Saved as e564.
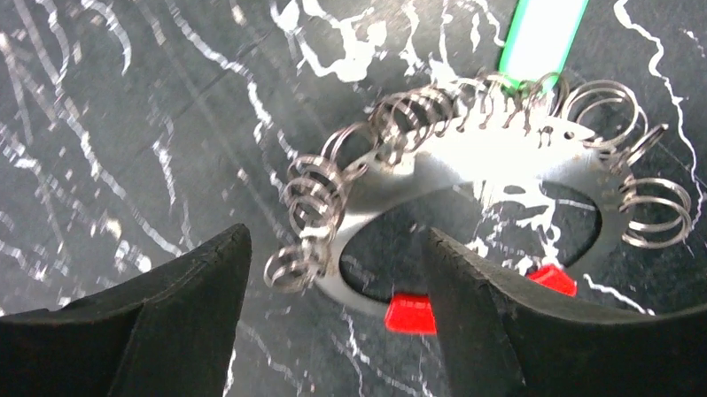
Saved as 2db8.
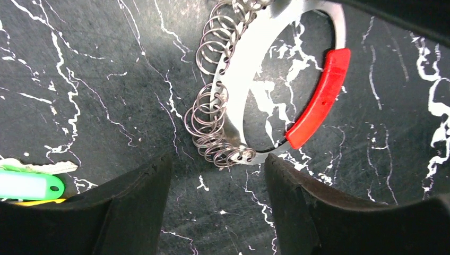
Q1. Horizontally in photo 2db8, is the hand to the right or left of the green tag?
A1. Right

